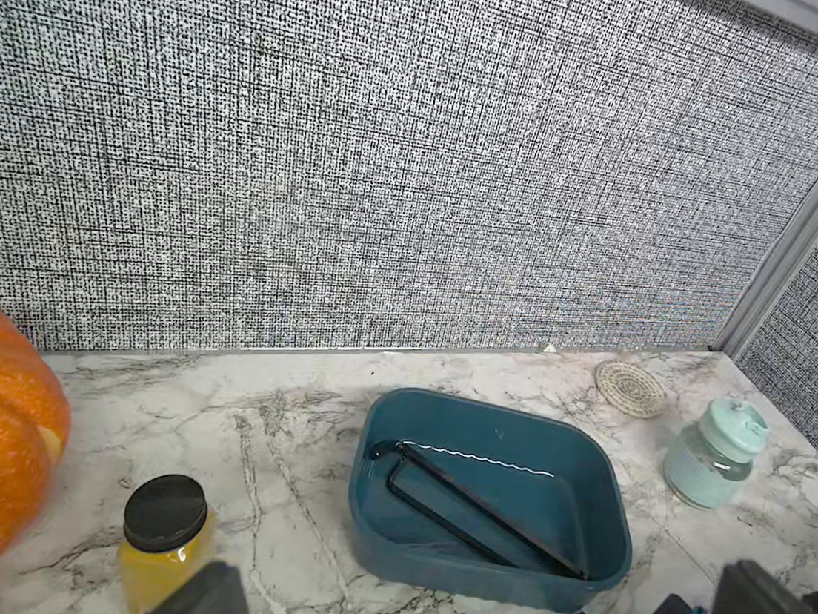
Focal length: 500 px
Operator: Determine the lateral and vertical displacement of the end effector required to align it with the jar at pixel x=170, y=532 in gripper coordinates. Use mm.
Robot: left 174, down 154
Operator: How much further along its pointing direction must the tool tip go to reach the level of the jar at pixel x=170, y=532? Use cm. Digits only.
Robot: 13.8
